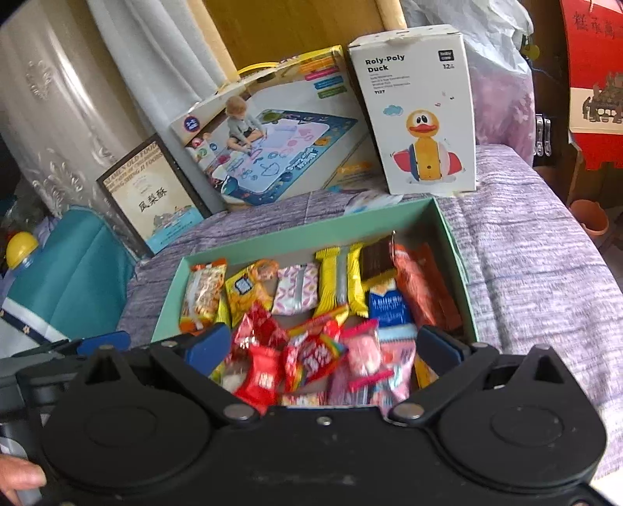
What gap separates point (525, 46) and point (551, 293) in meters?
0.568

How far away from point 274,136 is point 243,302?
265 mm

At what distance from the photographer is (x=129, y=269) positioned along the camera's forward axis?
22.30 inches

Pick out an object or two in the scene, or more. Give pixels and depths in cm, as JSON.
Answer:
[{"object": "green box", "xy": [415, 224], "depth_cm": 34.5}, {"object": "Roly-Poly Duck box", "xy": [421, 109], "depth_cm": 31.3}]

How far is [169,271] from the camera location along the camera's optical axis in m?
0.505

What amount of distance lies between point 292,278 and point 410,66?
303 mm

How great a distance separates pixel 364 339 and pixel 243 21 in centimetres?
48.6

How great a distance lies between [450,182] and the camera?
0.386 m

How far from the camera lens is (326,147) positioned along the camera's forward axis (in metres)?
0.449

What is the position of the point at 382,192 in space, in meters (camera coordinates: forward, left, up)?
(0.446, -0.095, 0.097)

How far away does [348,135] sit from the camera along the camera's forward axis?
42.9cm

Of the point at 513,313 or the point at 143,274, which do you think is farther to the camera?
the point at 143,274

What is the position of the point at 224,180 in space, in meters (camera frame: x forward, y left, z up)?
(0.500, 0.182, 0.136)

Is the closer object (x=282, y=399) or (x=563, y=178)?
(x=282, y=399)

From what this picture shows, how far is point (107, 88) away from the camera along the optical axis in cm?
39.0

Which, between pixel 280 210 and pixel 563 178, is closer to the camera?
pixel 280 210

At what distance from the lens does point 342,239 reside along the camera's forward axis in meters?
0.374

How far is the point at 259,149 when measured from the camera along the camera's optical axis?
45.1 centimetres
